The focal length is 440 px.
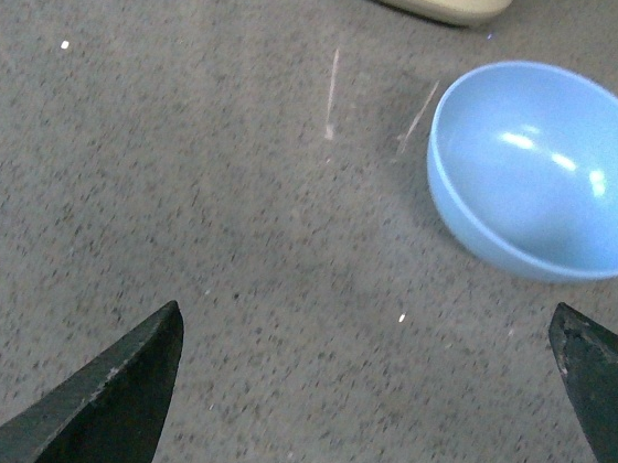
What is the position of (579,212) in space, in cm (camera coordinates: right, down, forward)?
(16.6, -1.2, 26.3)

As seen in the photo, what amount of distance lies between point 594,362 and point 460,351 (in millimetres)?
153

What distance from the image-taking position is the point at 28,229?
240mm

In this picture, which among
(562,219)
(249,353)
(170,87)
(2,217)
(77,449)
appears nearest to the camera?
(77,449)

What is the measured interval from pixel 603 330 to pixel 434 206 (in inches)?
7.38

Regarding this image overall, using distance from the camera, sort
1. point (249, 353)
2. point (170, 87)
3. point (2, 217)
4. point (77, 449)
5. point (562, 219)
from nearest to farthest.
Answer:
1. point (77, 449)
2. point (249, 353)
3. point (2, 217)
4. point (562, 219)
5. point (170, 87)

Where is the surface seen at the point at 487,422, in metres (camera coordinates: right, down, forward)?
(0.088, 0.095, 0.215)

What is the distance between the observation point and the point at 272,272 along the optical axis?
24.2 centimetres

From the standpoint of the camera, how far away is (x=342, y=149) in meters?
0.284

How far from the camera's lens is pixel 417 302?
0.791 feet

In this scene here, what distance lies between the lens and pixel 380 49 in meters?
0.330

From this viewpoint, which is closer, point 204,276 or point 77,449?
point 77,449

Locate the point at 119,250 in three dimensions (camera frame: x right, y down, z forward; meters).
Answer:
(-0.102, 0.010, 0.239)

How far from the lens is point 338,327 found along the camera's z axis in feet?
0.757

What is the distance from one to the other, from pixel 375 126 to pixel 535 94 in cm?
10.0

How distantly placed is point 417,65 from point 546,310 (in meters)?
0.195

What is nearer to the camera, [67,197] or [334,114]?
[67,197]

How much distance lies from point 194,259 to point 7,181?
118 millimetres

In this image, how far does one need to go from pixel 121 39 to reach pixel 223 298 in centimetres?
20.7

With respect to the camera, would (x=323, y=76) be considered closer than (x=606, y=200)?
No

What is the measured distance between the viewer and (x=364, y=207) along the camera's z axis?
0.266 m

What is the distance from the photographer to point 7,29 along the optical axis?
305mm

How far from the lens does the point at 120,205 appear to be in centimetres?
25.1
